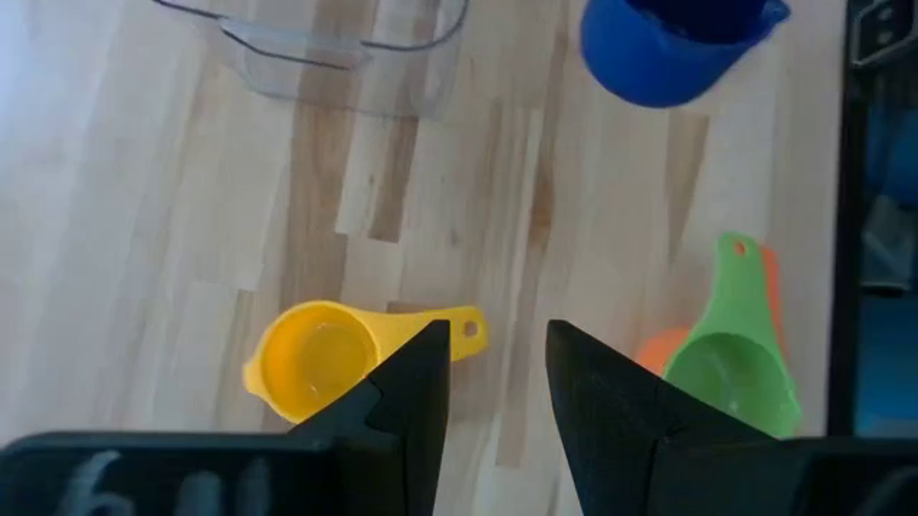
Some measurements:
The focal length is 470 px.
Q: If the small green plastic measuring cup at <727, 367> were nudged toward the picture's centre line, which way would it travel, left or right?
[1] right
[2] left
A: 2
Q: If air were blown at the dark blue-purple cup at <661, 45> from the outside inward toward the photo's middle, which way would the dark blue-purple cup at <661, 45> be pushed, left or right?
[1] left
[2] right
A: 1
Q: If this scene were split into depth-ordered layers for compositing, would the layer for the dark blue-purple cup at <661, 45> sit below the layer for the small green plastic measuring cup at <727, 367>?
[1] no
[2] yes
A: 1
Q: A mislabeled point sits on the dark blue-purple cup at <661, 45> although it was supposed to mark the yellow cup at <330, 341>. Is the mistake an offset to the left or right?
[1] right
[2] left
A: 1
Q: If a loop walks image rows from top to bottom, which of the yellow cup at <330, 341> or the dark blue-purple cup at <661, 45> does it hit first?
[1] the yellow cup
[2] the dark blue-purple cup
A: 2
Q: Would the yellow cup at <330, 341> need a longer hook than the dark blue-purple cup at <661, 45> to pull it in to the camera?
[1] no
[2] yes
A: 2
